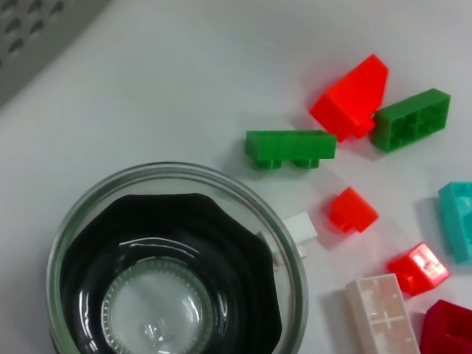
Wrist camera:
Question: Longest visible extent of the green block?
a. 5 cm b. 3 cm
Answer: b

